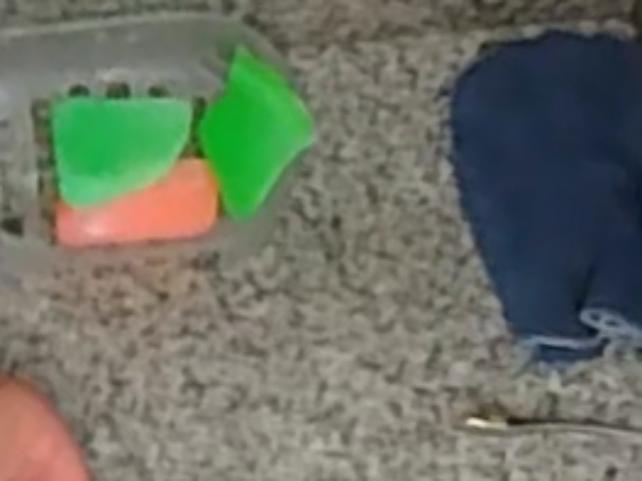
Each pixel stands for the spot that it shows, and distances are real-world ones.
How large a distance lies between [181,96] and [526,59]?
147 millimetres

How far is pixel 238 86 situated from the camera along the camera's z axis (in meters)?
0.577

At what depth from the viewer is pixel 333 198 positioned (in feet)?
2.017

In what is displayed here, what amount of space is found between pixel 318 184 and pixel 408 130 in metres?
0.045

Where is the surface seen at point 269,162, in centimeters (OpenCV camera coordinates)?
(-2.0, -3.0, 56.8)

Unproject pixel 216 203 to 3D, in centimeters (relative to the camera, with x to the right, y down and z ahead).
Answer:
(-4.1, -1.4, 57.3)

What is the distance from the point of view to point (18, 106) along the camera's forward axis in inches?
23.39

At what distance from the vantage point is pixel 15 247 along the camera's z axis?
1.945ft

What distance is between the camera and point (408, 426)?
574mm

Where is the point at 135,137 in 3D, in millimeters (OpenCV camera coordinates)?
(-73, -40, 587)

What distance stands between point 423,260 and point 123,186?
0.125 m

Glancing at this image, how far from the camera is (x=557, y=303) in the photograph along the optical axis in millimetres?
591

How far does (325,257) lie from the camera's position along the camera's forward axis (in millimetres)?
604

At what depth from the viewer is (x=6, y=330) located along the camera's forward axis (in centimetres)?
59.1

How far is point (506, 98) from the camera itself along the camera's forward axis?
622 mm

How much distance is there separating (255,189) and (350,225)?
5.8 cm

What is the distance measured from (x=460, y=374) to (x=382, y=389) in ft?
0.103

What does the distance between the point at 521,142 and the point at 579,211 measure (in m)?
0.039
